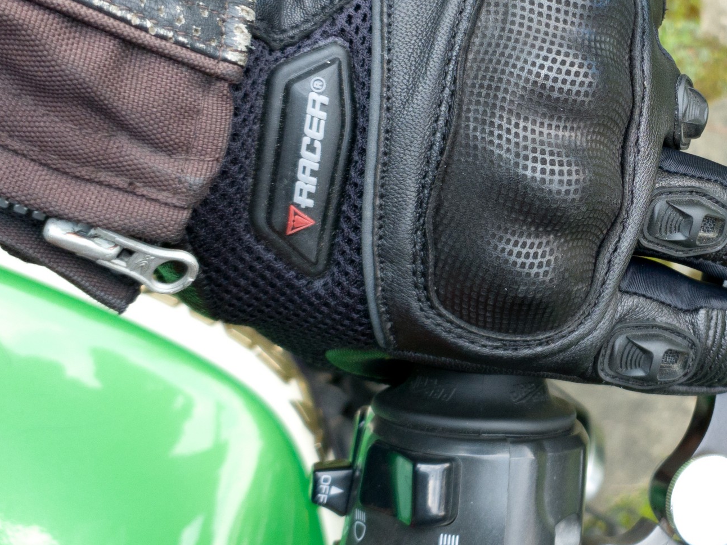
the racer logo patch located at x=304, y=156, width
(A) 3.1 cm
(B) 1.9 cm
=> B
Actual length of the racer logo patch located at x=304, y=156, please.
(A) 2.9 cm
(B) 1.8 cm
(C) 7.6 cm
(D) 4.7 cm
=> D
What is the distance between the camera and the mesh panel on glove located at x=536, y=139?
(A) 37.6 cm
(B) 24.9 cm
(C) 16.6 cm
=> B
